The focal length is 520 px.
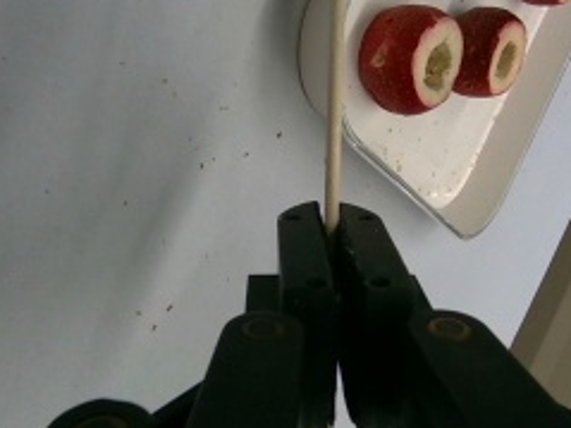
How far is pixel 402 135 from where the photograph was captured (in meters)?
0.184

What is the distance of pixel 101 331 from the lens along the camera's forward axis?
0.123 m

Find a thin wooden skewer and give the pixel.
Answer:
[335,72]

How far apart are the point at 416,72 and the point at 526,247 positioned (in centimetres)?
25.3

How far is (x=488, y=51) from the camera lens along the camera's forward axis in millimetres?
169

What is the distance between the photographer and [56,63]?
0.311ft

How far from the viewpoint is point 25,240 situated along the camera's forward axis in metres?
0.102

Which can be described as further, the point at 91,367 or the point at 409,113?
the point at 409,113

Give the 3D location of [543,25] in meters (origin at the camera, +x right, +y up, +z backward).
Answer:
(0.119, 0.087, -0.239)

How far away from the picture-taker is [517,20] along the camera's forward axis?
0.173 m

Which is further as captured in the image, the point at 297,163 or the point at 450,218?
the point at 450,218

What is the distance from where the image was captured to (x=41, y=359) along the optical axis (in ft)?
0.371

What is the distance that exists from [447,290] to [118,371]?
0.630ft

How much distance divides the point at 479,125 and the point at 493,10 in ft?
0.210

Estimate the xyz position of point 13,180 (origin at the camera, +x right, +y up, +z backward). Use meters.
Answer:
(-0.051, 0.006, -0.096)

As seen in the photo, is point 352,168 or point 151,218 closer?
point 151,218

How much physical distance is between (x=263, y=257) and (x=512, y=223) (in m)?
0.213

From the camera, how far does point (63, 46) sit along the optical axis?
95 mm
